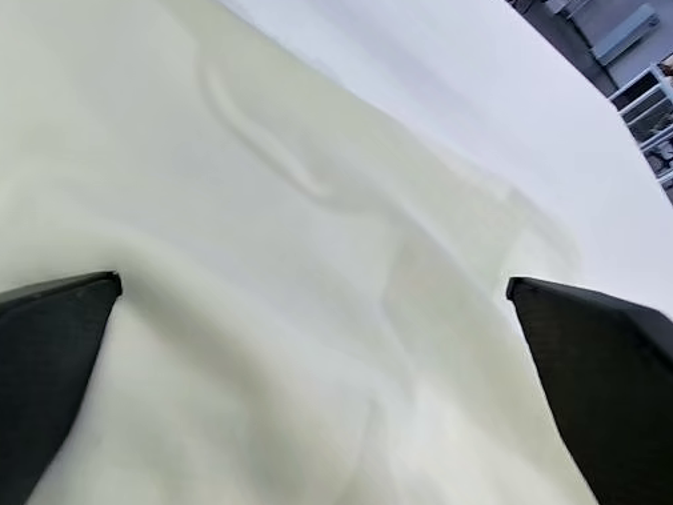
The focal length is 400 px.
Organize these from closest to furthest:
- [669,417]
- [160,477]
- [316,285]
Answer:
[669,417] < [160,477] < [316,285]

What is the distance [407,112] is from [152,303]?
0.709ft

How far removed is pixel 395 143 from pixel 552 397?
0.170 metres

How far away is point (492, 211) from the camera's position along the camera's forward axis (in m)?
0.257

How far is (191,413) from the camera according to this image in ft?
0.293

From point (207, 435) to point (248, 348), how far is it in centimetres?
2.1

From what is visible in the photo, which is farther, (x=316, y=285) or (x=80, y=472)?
(x=316, y=285)

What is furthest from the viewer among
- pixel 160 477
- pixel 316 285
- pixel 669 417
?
pixel 316 285

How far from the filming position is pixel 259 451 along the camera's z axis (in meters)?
0.092

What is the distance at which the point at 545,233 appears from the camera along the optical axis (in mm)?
290

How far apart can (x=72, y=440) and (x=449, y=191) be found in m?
0.211

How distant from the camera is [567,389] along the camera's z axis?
81 millimetres

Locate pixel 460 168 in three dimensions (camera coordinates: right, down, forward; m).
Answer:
(0.078, -0.053, 0.262)

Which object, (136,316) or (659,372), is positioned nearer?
(659,372)

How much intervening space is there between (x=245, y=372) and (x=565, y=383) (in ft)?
0.228

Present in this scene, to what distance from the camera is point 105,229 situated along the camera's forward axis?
99mm

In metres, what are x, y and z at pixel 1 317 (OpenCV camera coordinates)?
(-0.051, 0.010, 0.060)

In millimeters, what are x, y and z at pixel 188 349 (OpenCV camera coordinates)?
(-36, 23, 95)

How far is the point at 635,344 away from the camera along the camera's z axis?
6.4 cm

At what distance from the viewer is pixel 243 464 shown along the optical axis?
3.51 inches

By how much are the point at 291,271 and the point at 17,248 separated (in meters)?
0.071

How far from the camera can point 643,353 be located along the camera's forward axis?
6.2 cm
